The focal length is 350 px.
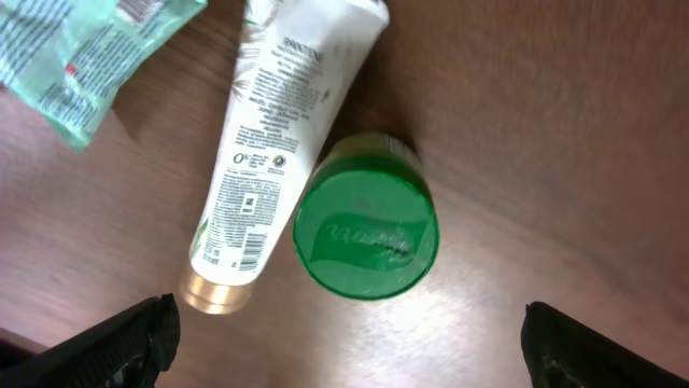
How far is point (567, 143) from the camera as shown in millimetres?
211

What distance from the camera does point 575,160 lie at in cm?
21.4

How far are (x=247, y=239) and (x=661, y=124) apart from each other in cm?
25.4

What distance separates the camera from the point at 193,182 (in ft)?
0.815

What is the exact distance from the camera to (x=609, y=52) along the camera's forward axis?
19.2 cm

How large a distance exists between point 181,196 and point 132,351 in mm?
190

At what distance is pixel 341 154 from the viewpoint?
0.175 m

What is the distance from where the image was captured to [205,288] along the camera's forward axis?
0.724ft

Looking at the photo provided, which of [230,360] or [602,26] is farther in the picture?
[230,360]

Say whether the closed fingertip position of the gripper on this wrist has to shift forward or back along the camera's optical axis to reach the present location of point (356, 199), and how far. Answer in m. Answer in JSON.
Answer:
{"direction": "forward", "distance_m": 0.058}

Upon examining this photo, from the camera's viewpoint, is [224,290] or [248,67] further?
[224,290]

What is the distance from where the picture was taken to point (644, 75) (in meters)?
0.195

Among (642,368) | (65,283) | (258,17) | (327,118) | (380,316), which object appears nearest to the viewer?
(642,368)

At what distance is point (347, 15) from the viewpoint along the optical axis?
0.184m

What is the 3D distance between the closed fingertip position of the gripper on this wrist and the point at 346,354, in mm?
218

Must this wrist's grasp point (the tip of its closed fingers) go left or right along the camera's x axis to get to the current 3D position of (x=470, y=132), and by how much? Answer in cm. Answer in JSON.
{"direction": "right", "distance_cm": 8.0}

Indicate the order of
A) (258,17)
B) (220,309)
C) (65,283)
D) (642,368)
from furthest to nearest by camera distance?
(65,283), (220,309), (258,17), (642,368)

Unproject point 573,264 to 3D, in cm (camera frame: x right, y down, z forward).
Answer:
(16.0, 4.9, 23.8)

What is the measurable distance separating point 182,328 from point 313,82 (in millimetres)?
240

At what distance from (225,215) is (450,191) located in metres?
0.142

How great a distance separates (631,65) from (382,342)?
246 mm

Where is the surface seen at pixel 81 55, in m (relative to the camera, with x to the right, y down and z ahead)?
(-0.145, -0.077, 0.193)

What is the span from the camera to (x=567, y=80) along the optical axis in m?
0.199

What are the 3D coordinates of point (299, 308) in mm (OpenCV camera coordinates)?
(-33, 92, 277)

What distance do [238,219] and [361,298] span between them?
0.087m

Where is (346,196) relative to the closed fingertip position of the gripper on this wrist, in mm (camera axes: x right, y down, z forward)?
(2, -33, 58)

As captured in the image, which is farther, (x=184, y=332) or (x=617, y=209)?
(x=184, y=332)
